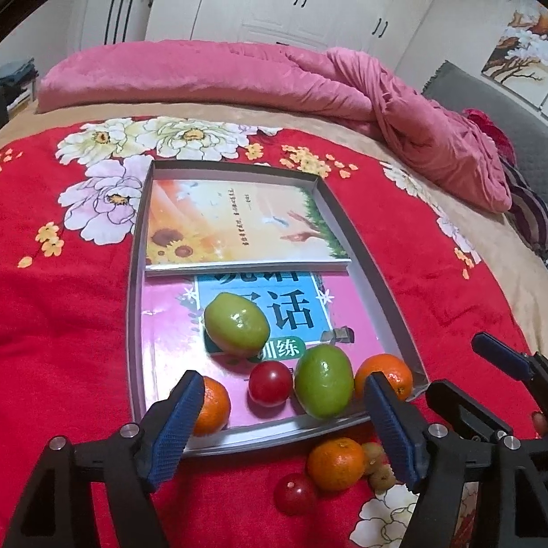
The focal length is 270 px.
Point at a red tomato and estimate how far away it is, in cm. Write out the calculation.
Position in the image: (270, 383)
Edges: (267, 408), (273, 360)
Size in pixels = √((273 - 267)² + (408 - 360)²) = 48 px
Real size ≈ 3.2 cm
Depth = focal length × real size / size in pixels = 270 × 3.2 / 48 = 18.0 cm
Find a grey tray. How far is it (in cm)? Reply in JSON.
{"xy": [386, 301], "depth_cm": 25.8}
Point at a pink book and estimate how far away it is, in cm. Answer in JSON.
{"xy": [177, 310], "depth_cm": 20.6}
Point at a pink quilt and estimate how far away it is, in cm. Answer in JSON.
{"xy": [248, 79], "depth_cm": 48.5}
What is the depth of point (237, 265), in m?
0.23
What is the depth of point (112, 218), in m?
0.23
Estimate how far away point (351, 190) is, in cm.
38.8
